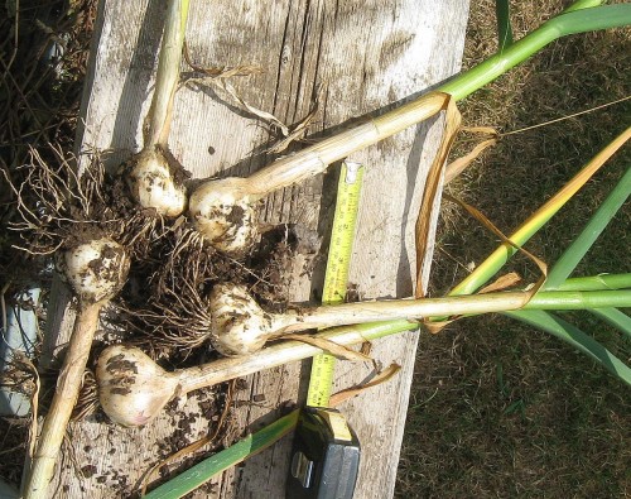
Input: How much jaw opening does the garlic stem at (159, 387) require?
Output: 1.5 cm
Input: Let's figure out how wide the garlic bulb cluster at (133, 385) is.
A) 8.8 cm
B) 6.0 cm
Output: B)
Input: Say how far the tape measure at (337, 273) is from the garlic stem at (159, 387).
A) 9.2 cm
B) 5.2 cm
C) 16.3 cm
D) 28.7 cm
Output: C)
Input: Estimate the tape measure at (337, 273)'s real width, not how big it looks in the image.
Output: 1.6 cm
